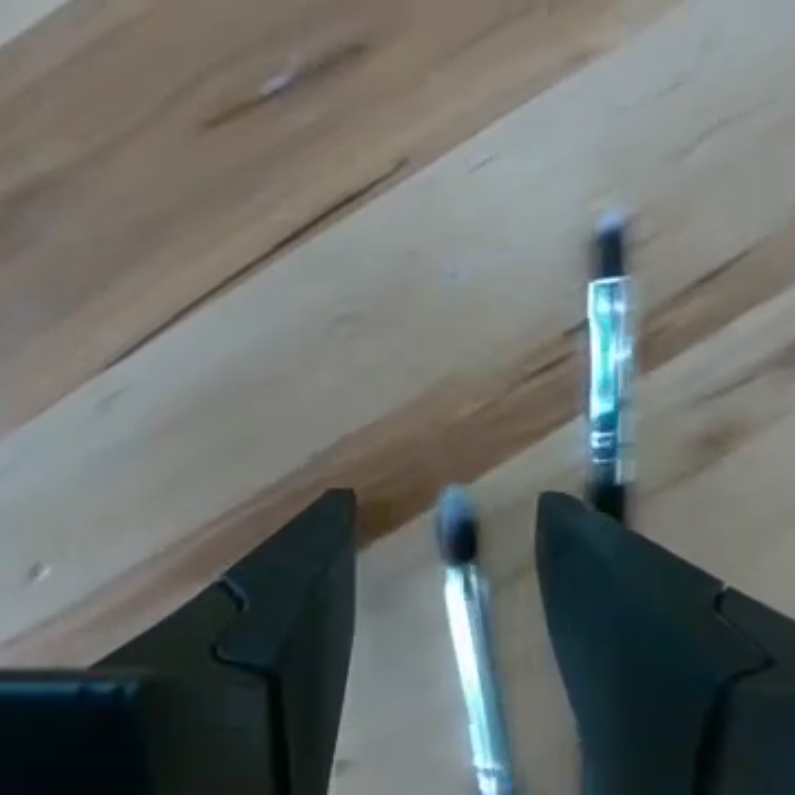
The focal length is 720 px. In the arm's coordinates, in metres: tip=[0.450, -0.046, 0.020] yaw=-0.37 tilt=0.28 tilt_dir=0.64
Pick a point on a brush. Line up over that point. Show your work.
Brush: pixel (464, 641)
Where the gripper would land: (439, 525)
Gap right in the picture: about 0.004 m
Gap up in the picture: about -0.020 m
Picture right, in the arm's axes = (cos(yaw), sin(yaw)) = (cos(-0.37), sin(-0.37)) = (0.932, -0.362)
Picture up, in the arm's axes = (-sin(yaw), cos(yaw)) = (0.362, 0.932)
Move = gap right * picture right + gap up * picture up = 0.004 * (0.932, -0.362) + (-0.020) * (0.362, 0.932) = (-0.004, -0.020) m
Target = tip + move = (0.450, -0.046) + (-0.004, -0.020) = (0.446, -0.066) m
Length of the move = sqrt((-0.004)^2 + (-0.020)^2) = 0.02040 m
Already lined up (within 0.02 m)? 0.02040 >= 0.02, so no
